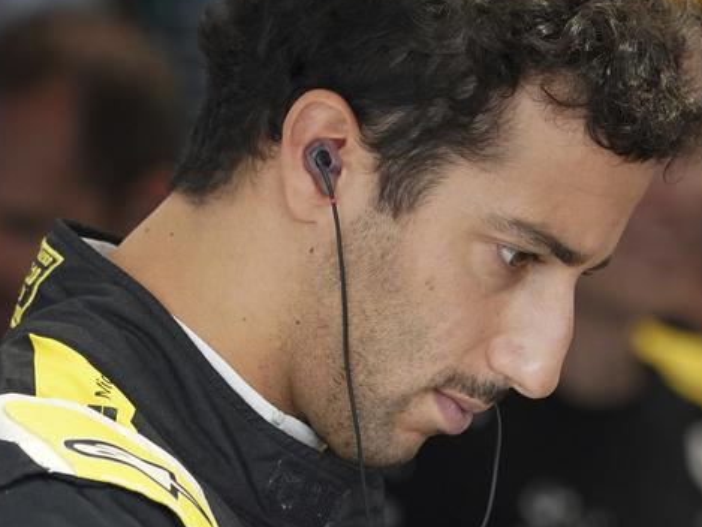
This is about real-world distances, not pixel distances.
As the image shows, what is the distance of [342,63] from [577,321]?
14.0 feet

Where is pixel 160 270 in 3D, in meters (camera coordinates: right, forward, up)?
(-0.21, 4.11, -0.01)

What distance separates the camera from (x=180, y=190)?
4336 millimetres

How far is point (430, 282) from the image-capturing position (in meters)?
4.10

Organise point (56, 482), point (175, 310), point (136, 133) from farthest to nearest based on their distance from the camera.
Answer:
point (136, 133) → point (175, 310) → point (56, 482)

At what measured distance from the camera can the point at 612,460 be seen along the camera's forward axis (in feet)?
26.6

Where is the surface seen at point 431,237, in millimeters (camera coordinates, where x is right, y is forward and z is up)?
(88, 4085, 29)

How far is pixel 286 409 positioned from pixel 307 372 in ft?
0.24

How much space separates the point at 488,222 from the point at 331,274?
0.61 feet

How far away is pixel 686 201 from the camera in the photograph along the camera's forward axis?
8.96 meters

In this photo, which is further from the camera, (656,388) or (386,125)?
(656,388)

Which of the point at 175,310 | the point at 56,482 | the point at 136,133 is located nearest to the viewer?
the point at 56,482

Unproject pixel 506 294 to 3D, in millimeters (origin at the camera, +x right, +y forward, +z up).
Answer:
(174, 4187, -34)

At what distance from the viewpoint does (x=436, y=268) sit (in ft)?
13.5

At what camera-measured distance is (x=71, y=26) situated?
825 cm

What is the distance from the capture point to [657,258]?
8622 millimetres

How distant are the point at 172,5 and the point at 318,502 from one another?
6.12 m

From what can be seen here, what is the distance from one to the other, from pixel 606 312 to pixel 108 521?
202 inches

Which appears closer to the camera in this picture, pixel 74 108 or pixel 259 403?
pixel 259 403

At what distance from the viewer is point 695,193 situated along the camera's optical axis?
9057 millimetres

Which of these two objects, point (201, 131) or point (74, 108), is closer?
point (201, 131)

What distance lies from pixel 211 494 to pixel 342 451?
38 centimetres

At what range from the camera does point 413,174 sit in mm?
4065
